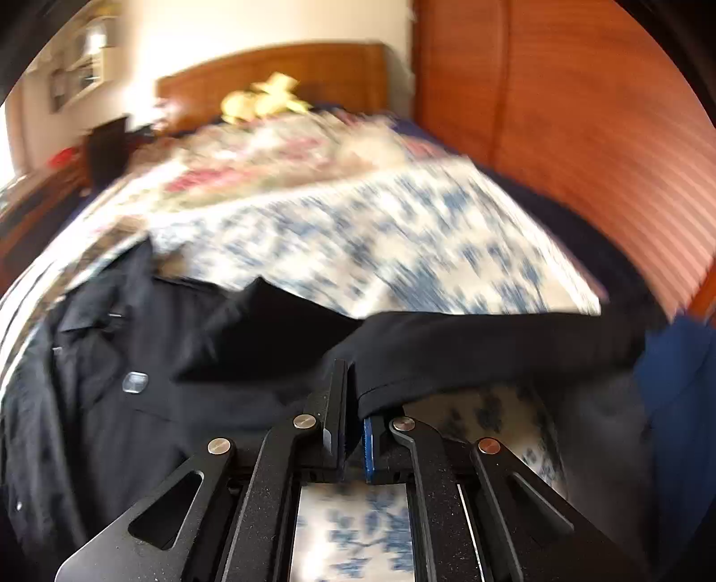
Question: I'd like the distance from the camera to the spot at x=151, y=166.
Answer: Roughly 36.1 inches

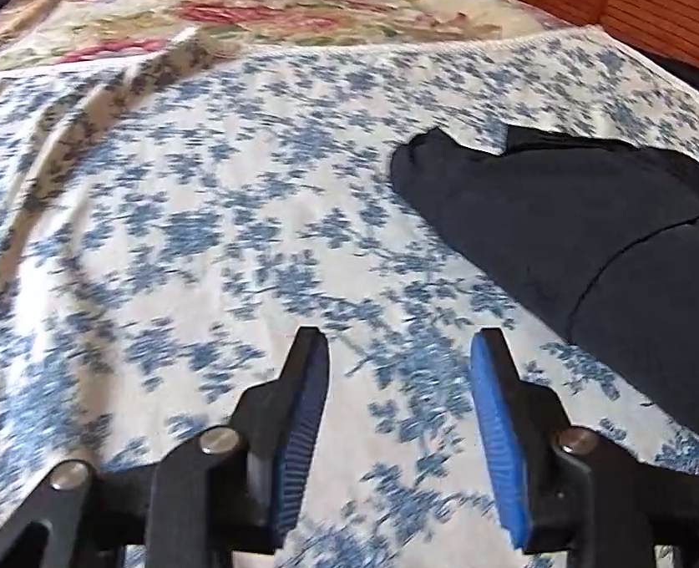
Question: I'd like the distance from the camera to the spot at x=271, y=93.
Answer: Roughly 23.9 inches

